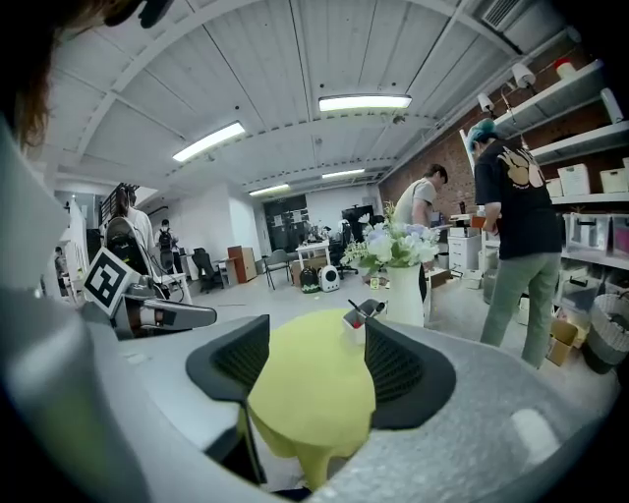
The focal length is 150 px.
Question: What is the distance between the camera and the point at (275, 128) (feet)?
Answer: 6.7 ft

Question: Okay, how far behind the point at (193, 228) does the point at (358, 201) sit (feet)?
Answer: 3.9 ft

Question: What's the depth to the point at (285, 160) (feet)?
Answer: 10.6 ft

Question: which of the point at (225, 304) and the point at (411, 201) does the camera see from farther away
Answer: The point at (225, 304)

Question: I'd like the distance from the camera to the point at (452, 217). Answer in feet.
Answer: 6.0 ft

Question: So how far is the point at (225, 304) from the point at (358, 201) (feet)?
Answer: 15.4 ft

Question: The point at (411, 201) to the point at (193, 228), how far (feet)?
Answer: 16.4 ft

